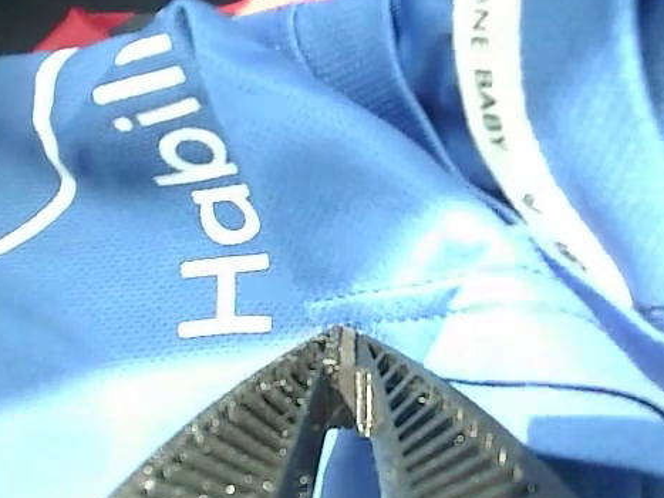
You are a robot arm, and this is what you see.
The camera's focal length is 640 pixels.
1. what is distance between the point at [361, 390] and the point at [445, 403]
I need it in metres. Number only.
0.017
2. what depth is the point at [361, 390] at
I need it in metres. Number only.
0.115
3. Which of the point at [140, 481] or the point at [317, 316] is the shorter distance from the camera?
point at [140, 481]
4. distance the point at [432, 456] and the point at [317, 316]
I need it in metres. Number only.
0.067
